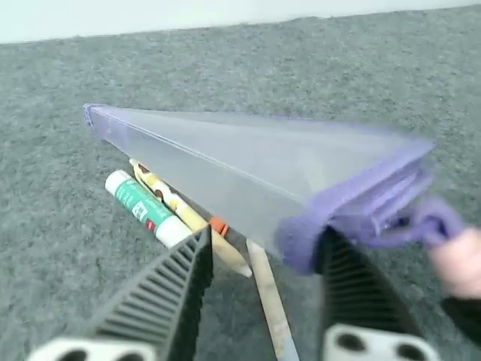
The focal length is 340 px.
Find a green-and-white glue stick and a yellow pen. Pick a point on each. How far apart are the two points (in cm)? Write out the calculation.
Green-and-white glue stick: at (169, 229), depth ≈ 23.1 cm
Yellow pen: at (226, 251), depth ≈ 22.7 cm
Offset in the image plane ≈ 4.1 cm
Depth offset = 23.1 - 22.7 = 0.4 cm
Straight-line distance = sqrt(offset in the image plane^2 + depth offset^2) = sqrt(4.1^2 + 0.4^2) = 4.1 cm
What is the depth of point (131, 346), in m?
0.071
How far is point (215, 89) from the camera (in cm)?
37.1
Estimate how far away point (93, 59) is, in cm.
38.6
